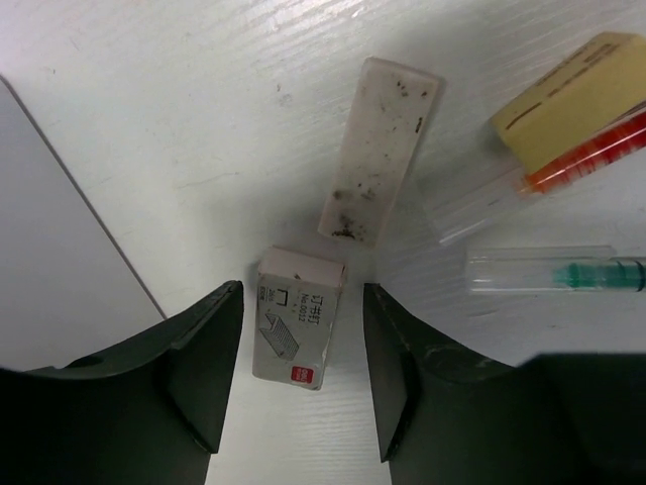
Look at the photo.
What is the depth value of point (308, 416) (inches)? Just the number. 7.7
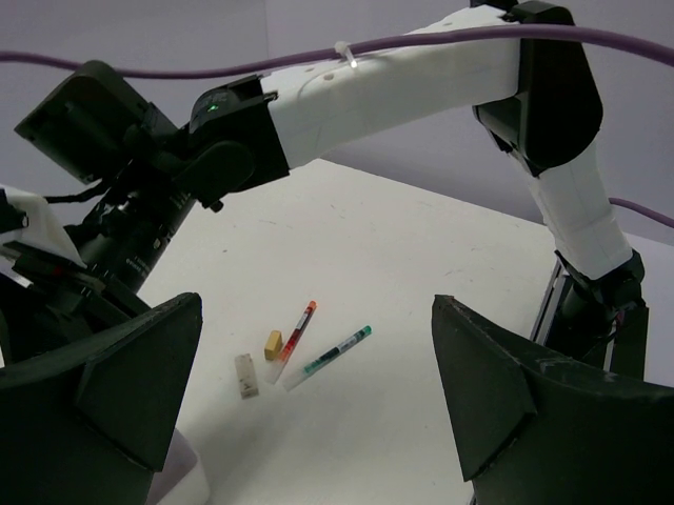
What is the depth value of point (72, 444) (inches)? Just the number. 3.0
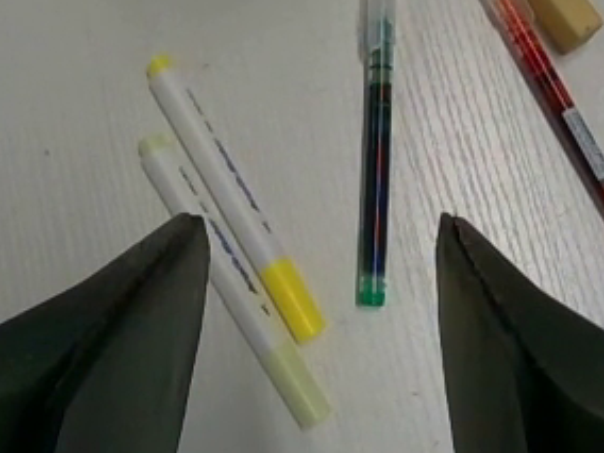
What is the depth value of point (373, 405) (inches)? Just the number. 12.3
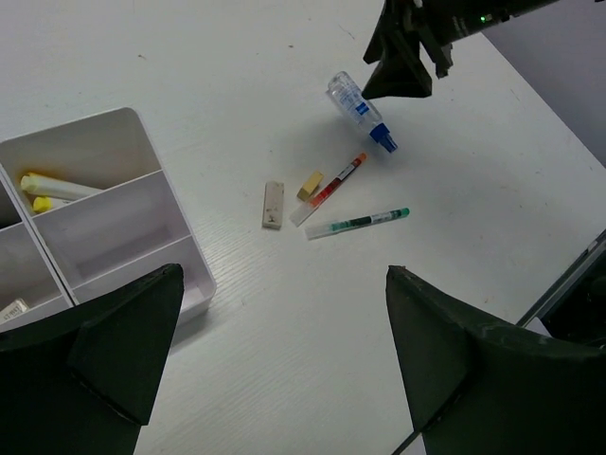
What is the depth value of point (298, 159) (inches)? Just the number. 18.2
